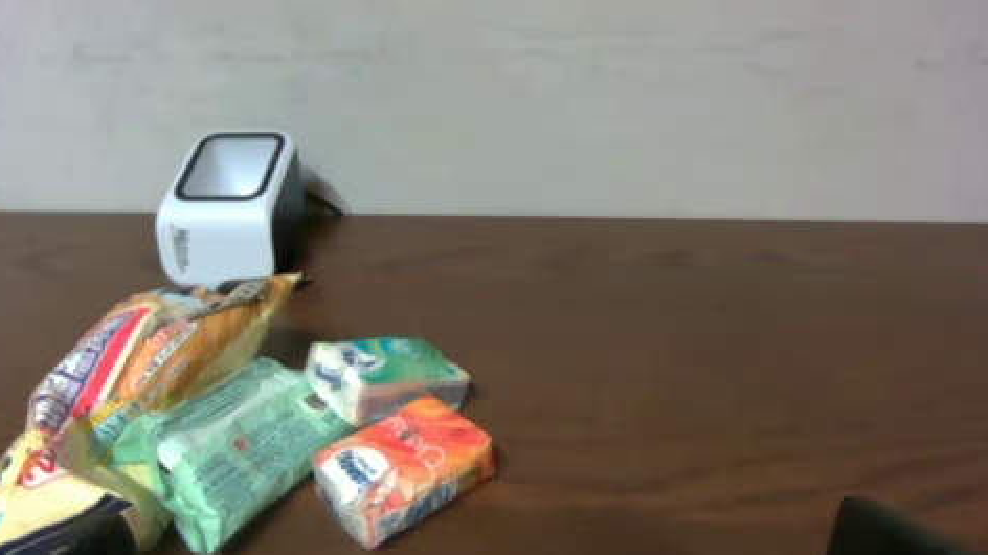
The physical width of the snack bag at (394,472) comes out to 4.9cm.
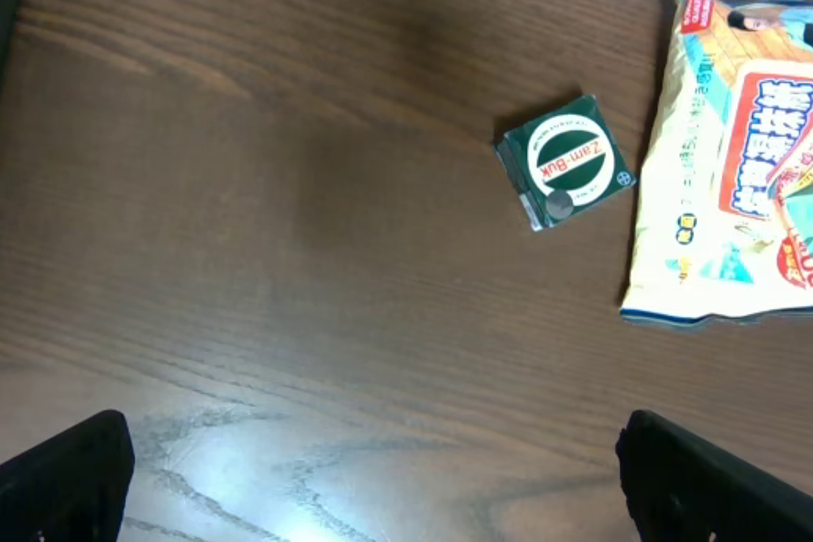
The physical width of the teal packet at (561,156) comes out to 6.5cm.
